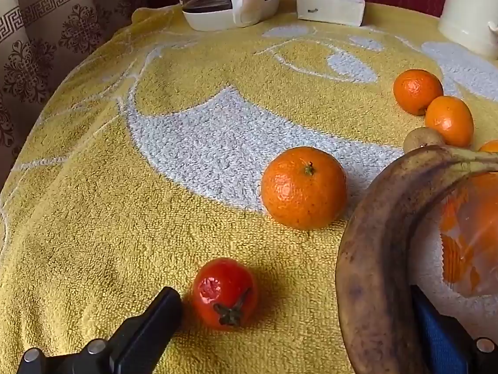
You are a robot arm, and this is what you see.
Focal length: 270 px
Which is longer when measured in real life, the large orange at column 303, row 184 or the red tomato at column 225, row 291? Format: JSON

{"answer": "large orange"}

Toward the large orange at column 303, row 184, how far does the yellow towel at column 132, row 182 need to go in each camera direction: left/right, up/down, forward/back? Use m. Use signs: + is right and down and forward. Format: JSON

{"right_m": 0.106, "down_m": 0.007, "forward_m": -0.040}

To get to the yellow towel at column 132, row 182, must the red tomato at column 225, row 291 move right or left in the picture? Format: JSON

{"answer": "left"}

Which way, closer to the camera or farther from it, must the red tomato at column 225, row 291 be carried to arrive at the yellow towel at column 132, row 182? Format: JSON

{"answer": "farther"}

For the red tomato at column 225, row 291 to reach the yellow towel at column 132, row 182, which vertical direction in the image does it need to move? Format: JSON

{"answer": "up"}

